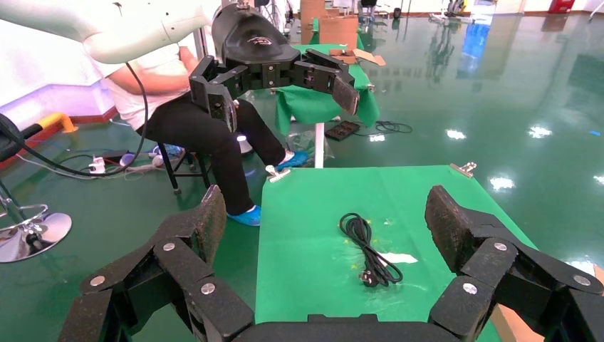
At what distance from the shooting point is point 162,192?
188.0 centimetres

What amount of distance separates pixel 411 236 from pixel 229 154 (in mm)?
803

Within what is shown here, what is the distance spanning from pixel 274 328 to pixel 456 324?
0.040 meters

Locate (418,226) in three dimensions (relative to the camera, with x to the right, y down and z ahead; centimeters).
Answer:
(25.3, 11.4, 68.6)

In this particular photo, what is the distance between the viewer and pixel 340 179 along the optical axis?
0.840m

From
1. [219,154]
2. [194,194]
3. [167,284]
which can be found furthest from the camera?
[194,194]

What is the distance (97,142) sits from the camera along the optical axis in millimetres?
2382

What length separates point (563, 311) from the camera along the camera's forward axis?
0.082m

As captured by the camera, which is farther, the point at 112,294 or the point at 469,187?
the point at 469,187

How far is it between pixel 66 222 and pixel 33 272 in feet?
1.057

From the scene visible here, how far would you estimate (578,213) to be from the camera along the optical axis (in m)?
1.573

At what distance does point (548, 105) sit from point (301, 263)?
307.3 centimetres

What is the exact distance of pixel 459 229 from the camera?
116 millimetres

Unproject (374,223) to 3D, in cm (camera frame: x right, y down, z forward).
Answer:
(15.8, 11.0, 69.7)

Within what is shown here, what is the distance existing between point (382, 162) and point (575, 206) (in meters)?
1.029

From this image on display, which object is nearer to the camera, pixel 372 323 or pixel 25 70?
pixel 372 323

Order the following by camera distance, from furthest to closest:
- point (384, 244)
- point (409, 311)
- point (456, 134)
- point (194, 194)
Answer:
1. point (456, 134)
2. point (194, 194)
3. point (384, 244)
4. point (409, 311)

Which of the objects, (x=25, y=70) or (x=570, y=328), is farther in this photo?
(x=25, y=70)

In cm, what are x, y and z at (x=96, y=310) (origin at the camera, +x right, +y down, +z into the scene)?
(-5.0, 3.3, 7.5)

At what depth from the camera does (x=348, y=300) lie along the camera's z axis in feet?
1.770

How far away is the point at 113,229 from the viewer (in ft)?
5.331

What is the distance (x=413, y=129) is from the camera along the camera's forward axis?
237.6 cm

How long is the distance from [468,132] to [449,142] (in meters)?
0.233
